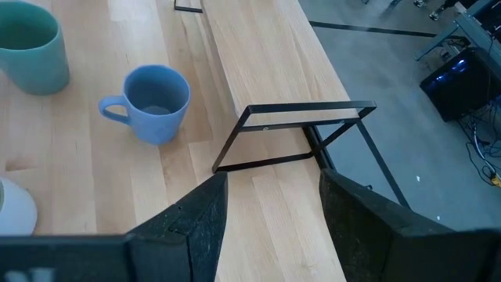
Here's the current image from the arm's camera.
Prompt: If the handle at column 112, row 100 slid a bit rightward in the camera's view, would the room between it and the gripper become smaller or larger?
Response: smaller

Prompt: From which side should air be blown at the handle to move it toward the photo's middle, right or left?
Response: left

Prompt: Suppose the picture is rotated 360 degrees. Which side of the gripper would the mug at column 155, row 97 then be on, left or right?
Response: left

Prompt: Say the mug is blown rightward. Does it drift toward the edge or the middle of the image?
Response: the middle

